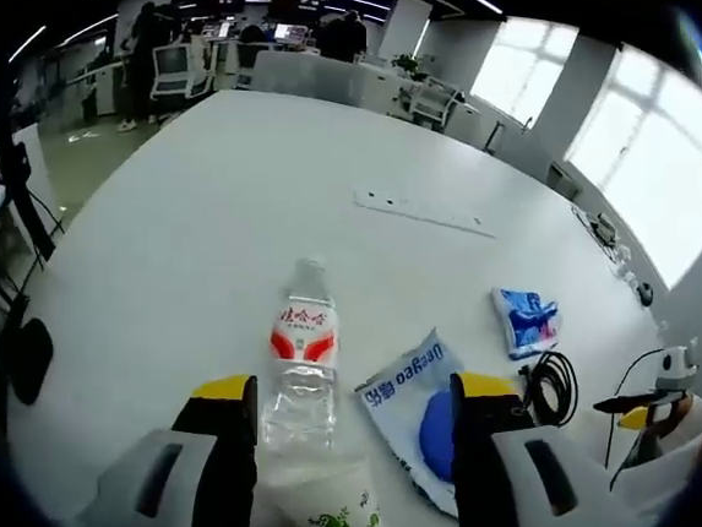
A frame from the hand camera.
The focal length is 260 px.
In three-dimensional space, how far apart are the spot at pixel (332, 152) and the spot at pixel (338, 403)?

roughly 0.45 m

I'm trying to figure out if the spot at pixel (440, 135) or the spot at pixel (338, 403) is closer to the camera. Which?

the spot at pixel (338, 403)

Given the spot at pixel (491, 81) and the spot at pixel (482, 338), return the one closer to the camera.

the spot at pixel (482, 338)

